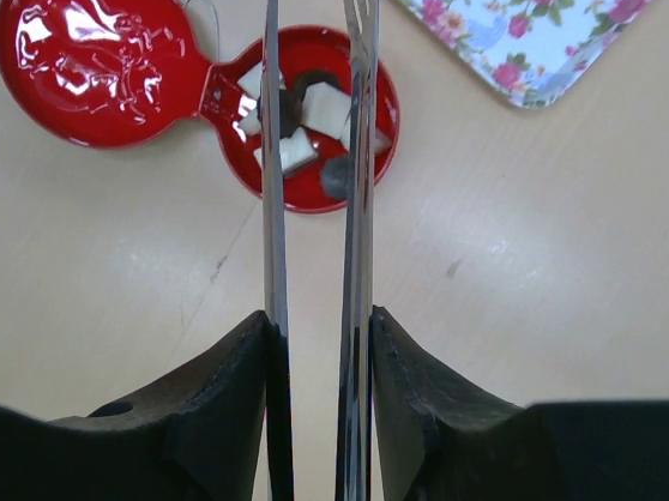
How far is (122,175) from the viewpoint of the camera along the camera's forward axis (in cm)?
32.0

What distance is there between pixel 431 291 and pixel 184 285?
170mm

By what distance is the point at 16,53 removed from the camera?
277 millimetres

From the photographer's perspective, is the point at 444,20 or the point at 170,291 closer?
the point at 444,20

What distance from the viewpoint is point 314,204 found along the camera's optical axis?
0.301 meters

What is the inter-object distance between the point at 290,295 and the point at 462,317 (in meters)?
0.118

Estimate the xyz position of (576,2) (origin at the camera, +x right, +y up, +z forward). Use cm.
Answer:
(15.3, 15.7, 29.8)

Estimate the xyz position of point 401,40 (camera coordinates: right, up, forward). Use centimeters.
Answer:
(4.3, 13.5, 30.6)

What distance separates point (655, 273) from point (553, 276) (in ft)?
0.228

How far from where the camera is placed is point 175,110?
0.963ft

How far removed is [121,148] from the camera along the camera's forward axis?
0.964 ft

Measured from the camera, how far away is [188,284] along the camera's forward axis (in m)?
0.327

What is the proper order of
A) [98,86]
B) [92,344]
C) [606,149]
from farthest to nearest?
[92,344] > [606,149] > [98,86]

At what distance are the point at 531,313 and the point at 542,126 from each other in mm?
125

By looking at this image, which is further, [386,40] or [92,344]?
[92,344]

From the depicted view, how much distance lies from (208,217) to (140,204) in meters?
0.047

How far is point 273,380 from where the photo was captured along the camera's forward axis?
13.1 centimetres

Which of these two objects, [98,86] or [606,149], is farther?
[606,149]

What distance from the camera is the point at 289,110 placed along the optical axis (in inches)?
10.97

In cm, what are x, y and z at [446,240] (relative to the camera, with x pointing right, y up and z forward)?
(7.5, 0.7, 31.9)

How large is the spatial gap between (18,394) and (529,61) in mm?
422

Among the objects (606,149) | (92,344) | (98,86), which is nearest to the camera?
(98,86)

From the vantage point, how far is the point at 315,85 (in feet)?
0.918
